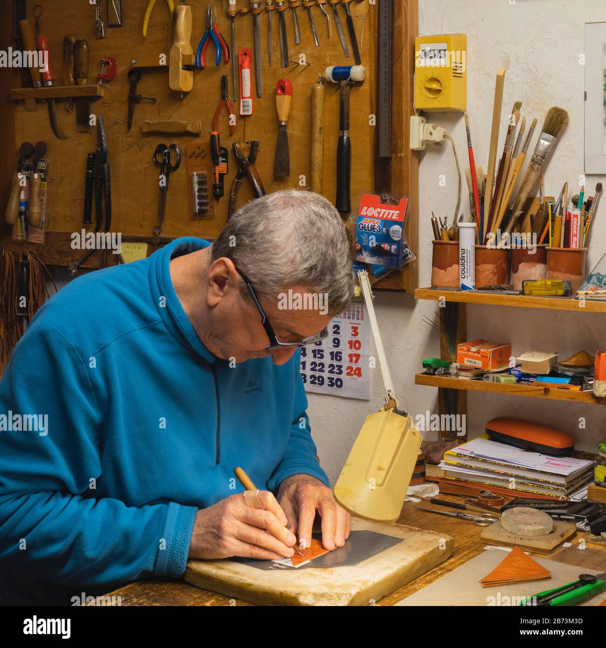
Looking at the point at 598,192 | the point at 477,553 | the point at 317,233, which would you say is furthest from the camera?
the point at 598,192

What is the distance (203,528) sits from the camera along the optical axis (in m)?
1.44

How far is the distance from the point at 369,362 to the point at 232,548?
127cm

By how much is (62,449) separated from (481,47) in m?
1.64

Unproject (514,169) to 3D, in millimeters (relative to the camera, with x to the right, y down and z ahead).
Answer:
(577, -422, 2113)

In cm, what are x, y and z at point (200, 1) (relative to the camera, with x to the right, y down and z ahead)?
(-36, -114, 273)

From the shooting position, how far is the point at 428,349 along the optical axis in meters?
2.45

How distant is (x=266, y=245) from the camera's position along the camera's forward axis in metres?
1.36

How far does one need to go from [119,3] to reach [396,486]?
2.20 meters

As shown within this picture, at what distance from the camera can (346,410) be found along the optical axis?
2672 mm

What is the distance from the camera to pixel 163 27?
9.29 ft

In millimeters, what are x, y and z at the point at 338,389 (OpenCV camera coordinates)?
(122, 225, 2674)

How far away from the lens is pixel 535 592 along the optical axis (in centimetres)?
138

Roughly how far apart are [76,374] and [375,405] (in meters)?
1.38

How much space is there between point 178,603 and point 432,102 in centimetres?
158

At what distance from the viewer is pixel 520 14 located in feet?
7.18

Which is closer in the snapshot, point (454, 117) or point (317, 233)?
point (317, 233)

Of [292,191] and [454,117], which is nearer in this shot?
[292,191]

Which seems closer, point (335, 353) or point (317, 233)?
point (317, 233)

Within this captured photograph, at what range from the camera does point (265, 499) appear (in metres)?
1.45

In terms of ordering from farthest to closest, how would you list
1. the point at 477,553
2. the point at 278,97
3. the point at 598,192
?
the point at 278,97, the point at 598,192, the point at 477,553

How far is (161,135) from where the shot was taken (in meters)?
2.89

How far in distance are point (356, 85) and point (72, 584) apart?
1.72 m
